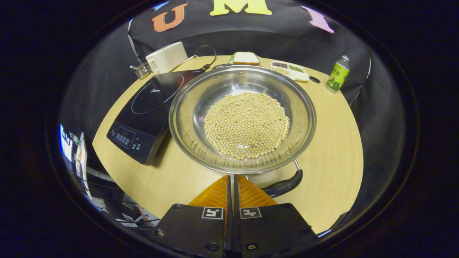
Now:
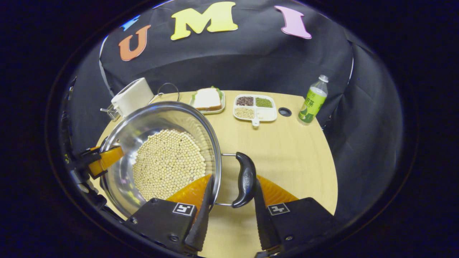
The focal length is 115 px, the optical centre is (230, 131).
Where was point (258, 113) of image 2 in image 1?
[293, 74]
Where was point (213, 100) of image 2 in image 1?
[253, 59]
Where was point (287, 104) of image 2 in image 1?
[316, 76]
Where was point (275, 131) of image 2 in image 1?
[309, 89]
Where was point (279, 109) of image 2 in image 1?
[310, 77]
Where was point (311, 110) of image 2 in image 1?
[337, 79]
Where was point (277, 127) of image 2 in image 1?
[310, 87]
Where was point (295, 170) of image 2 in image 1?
[329, 121]
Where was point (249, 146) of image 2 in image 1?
hidden
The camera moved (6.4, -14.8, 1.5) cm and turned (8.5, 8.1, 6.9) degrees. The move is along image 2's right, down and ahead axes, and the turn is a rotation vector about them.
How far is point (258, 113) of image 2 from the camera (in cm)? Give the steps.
In image 1: (293, 74)
Lens distortion: too large to triangulate
Depth ≈ 40.6 cm
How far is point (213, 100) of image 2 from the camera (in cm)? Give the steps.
In image 1: (253, 59)
Lens distortion: too large to triangulate
Depth ≈ 42.5 cm
